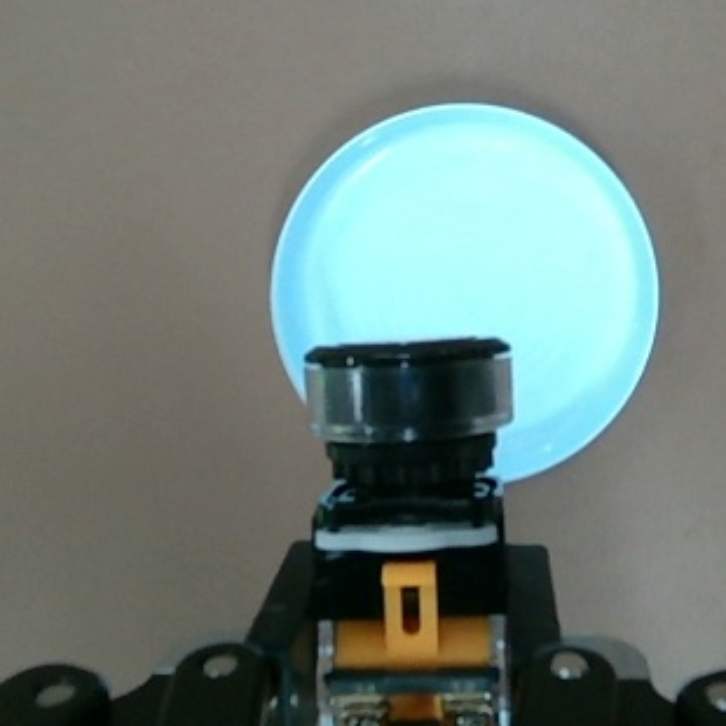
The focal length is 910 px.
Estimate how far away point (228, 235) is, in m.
0.453
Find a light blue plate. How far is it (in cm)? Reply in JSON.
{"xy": [462, 216], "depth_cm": 44.6}
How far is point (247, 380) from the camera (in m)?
0.465
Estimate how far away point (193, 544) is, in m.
0.479
